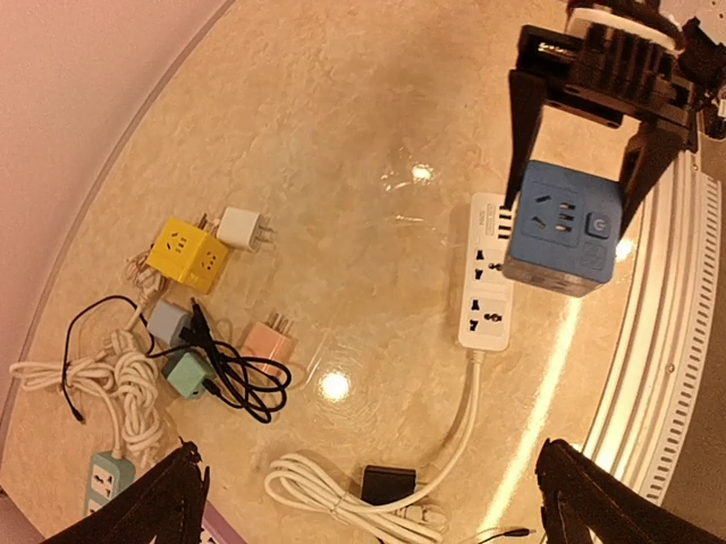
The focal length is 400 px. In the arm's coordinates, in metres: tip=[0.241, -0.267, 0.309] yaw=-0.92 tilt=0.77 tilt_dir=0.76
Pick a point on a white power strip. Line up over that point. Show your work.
White power strip: at (484, 323)
Going straight down, the gripper lands at: (400, 414)
Gap right in the image: about 0.082 m
Gap up in the image: about 0.082 m
Image right, in the arm's axes = (cos(yaw), sin(yaw)) = (cos(-0.92), sin(-0.92)) = (0.606, -0.796)
Image up, in the arm's axes = (-sin(yaw), cos(yaw)) = (0.796, 0.606)
Move = gap right * image right + gap up * image up = 0.082 * (0.606, -0.796) + 0.082 * (0.796, 0.606) = (0.115, -0.016) m
Target = tip + move = (0.241, -0.267) + (0.115, -0.016) = (0.356, -0.283) m
Length of the move = sqrt(0.115^2 + (-0.016)^2) = 0.116 m
Lined up before moving (within 0.02 m)? 0.116 >= 0.02, so no
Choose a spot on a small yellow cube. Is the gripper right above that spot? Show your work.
Small yellow cube: at (187, 255)
Going straight down, the gripper lands at: (400, 414)
Gap right in the image: about -0.206 m
Gap up in the image: about 0.156 m
Image right, in the arm's axes = (cos(yaw), sin(yaw)) = (cos(-0.92), sin(-0.92)) = (0.606, -0.796)
Image up, in the arm's axes = (-sin(yaw), cos(yaw)) = (0.796, 0.606)
Move = gap right * image right + gap up * image up = -0.206 * (0.606, -0.796) + 0.156 * (0.796, 0.606) = (-0.001, 0.259) m
Target = tip + move = (0.241, -0.267) + (-0.001, 0.259) = (0.240, -0.008) m
Length of the move = sqrt((-0.001)^2 + 0.259^2) = 0.259 m
Lined up (within 0.02 m)? 0.259 >= 0.02, so no
